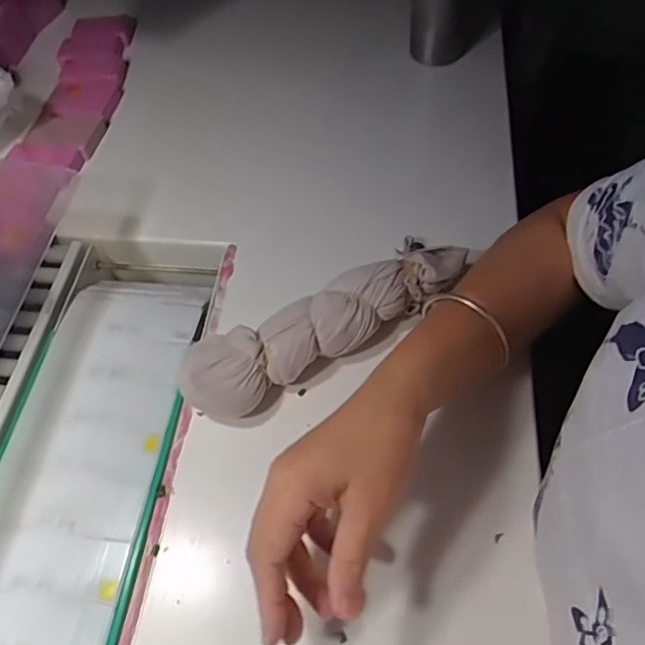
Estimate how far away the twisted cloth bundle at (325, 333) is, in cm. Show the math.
Opposite edges: (182, 397), (469, 252)
Physical size ≈ 24.9 cm
Size in the image = sqrt((469 - 182)^2 + (397 - 252)^2) = 322 px
Focal length ≈ 580 px
Depth = focal length * physical size / size in the image = 580 * 24.9 / 322 = 44.9 cm
